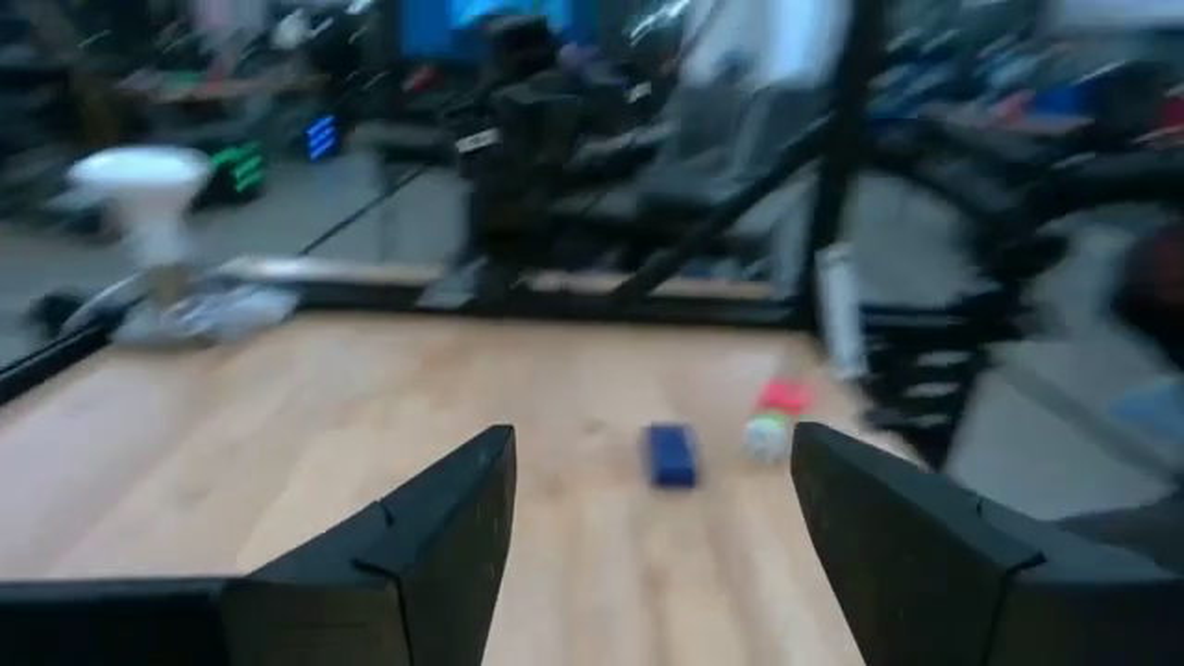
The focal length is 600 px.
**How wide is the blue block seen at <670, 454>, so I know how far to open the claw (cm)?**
I'd say 3.7 cm.

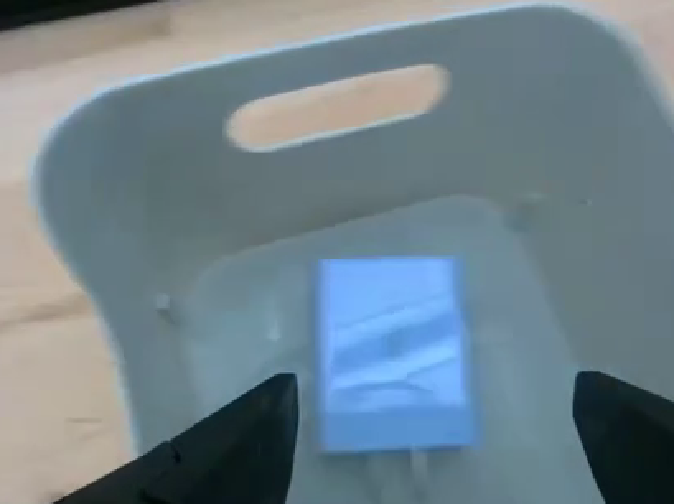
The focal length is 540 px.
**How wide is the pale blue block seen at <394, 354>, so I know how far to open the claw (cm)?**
I'd say 4.2 cm.

